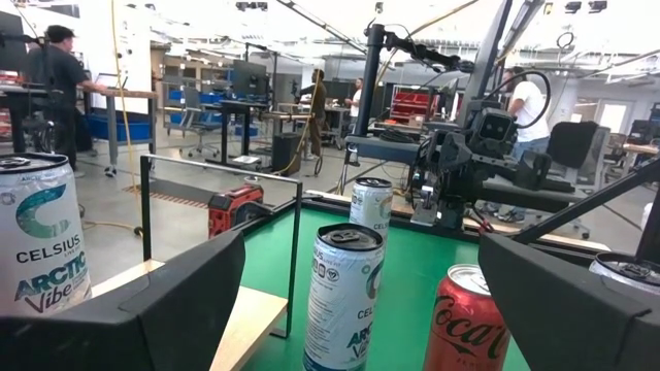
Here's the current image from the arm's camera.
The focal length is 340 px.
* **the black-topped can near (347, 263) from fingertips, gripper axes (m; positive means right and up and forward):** 0.00, -0.08, 0.12
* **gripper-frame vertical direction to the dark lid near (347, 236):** down
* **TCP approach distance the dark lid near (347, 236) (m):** 0.14
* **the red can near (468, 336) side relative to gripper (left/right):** right
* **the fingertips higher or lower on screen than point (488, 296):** higher
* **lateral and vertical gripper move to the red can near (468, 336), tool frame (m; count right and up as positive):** 0.10, -0.15
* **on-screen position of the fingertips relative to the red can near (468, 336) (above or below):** above
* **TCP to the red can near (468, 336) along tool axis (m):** 0.11
